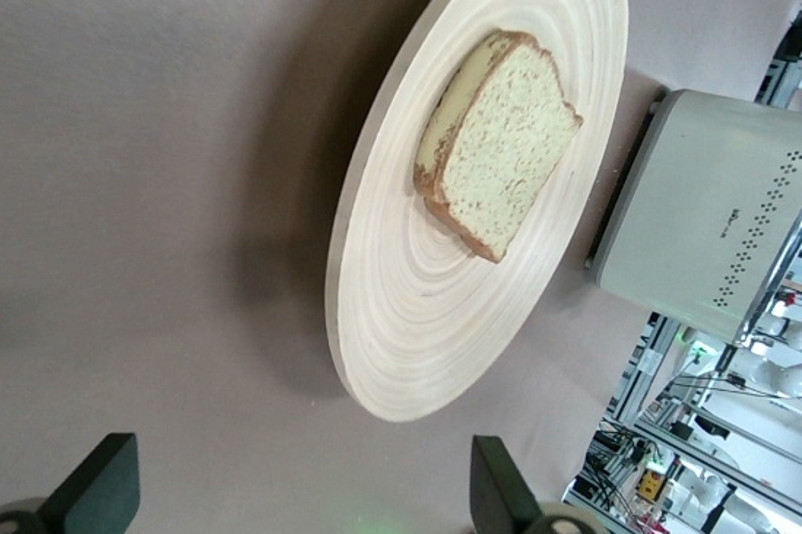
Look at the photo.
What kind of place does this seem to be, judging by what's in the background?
It looks like a lab or workshop, with metal framing, cables and equipment behind the table.

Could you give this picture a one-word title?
Bread

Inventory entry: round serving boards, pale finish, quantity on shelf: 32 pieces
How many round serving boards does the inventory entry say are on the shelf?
The entry lists 32 pieces on the shelf.

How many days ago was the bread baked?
Can't tell from the photo.

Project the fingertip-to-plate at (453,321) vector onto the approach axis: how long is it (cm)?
23.1 cm

